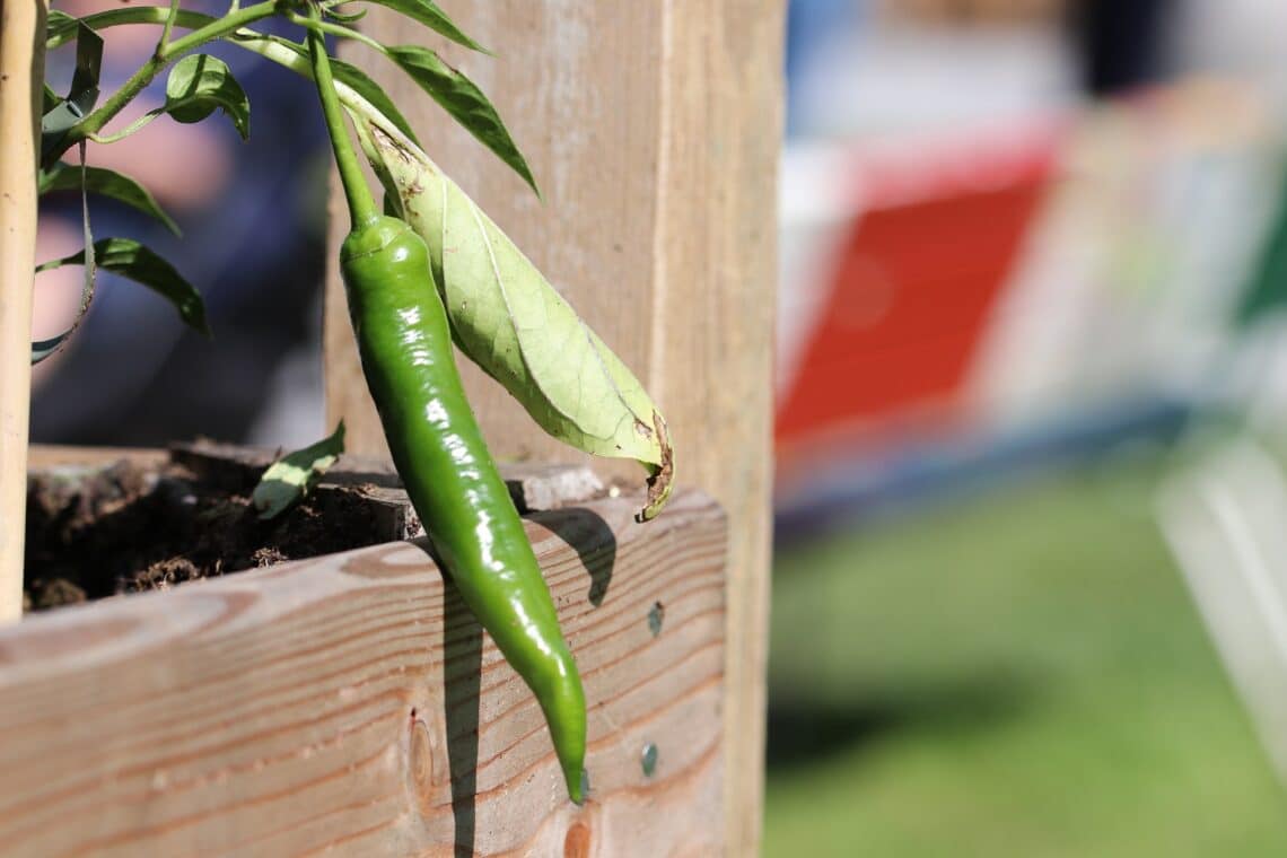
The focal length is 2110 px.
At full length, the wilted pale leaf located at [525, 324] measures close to 9.3 cm.
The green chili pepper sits 38.5 cm from the camera.
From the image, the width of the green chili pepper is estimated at 1.5 cm.
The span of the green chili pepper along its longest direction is 15.0 cm.
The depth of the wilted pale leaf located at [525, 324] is 40.9 cm.
